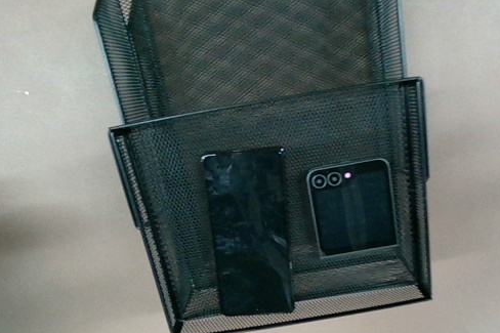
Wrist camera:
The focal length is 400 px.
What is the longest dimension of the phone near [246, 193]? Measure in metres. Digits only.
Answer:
0.152
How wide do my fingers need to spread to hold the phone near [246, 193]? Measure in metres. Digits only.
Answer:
0.065
